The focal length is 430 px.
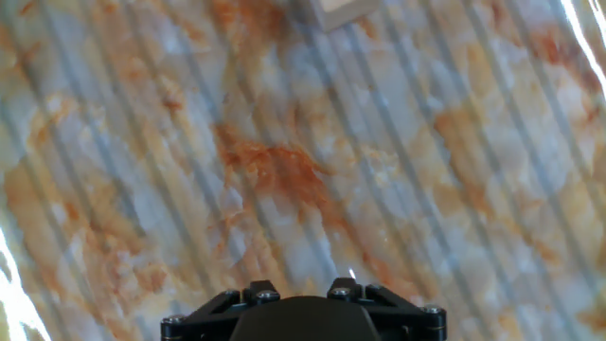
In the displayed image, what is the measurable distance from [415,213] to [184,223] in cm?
23.9

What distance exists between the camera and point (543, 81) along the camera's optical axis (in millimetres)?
435

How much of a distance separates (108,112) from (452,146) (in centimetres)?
35.6

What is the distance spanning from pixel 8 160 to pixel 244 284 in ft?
0.913

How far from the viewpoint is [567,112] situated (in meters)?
0.435

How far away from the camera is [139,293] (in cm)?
44.8

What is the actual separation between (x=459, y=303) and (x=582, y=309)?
125 millimetres

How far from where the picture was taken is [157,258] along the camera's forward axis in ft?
1.467

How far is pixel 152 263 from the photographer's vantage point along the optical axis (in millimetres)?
448

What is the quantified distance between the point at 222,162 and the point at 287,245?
0.110 m

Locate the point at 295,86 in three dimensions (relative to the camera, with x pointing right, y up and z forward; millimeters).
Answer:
(-11, 93, 441)

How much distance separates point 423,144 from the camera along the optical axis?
17.26 inches

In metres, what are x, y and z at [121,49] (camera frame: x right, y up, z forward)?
(-0.191, 0.131, 0.443)

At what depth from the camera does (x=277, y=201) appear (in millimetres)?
443

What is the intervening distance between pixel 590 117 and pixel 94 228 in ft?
1.714

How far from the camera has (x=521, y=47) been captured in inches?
17.13

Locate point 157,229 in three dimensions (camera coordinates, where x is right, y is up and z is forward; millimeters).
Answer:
(-155, -55, 447)

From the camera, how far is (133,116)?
0.445 metres
